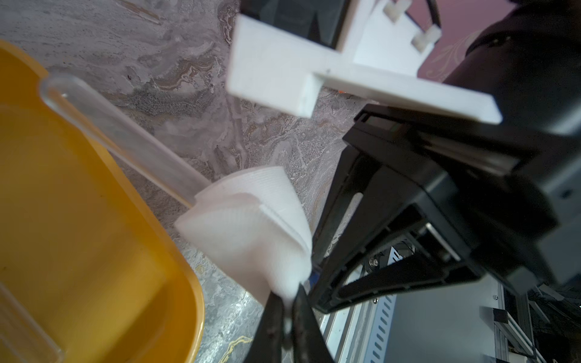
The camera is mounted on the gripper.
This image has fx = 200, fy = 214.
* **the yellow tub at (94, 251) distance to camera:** 16.5 cm
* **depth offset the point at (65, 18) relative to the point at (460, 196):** 12.5 cm
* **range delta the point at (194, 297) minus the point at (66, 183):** -2.5 cm
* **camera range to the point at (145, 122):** 21.1 cm
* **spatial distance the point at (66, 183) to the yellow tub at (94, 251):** 5.7 cm
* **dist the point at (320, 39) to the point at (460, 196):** 6.8 cm
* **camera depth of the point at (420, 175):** 7.1 cm
